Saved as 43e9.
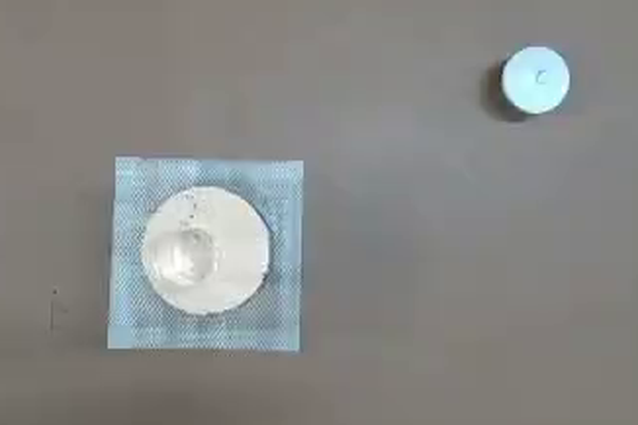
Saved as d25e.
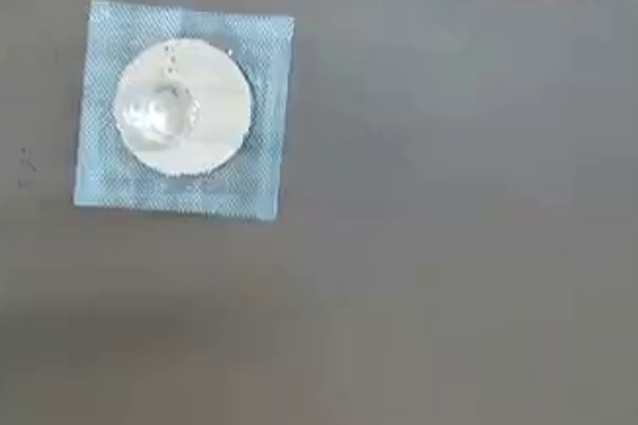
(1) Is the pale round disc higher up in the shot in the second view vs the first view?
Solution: yes
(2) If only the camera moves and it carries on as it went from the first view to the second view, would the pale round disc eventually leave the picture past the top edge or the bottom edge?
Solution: the top edge
